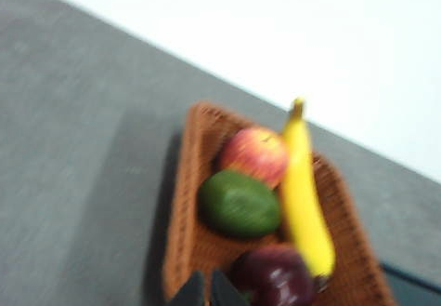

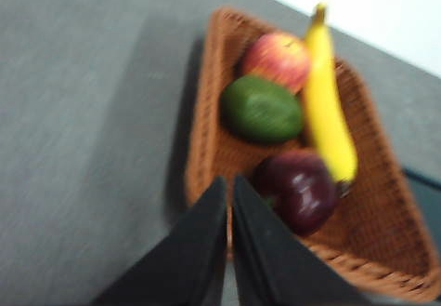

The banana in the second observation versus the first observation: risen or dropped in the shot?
Risen

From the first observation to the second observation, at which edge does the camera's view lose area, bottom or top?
Top

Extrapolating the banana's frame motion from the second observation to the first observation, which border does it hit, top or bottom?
Bottom

